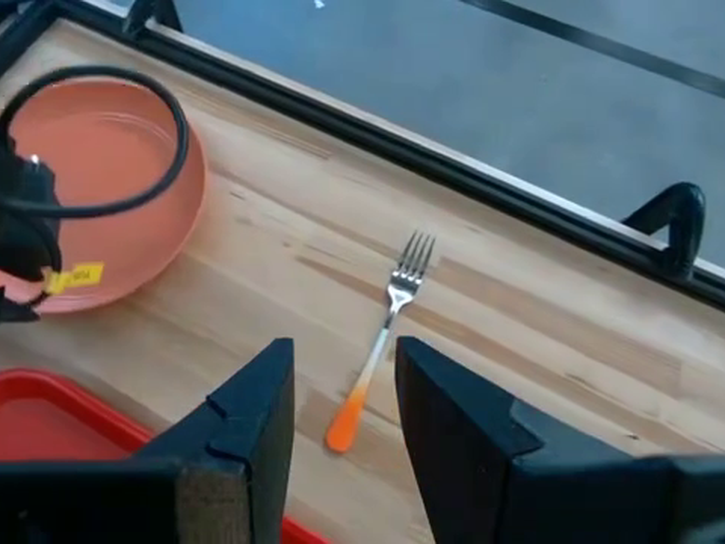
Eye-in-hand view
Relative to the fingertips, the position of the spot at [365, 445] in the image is lower.
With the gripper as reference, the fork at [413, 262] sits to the right.
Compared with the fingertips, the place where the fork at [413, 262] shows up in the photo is higher.
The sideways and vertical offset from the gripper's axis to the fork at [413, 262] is 94 millimeters to the right and 96 millimeters down.
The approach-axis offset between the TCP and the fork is 341 millimeters.
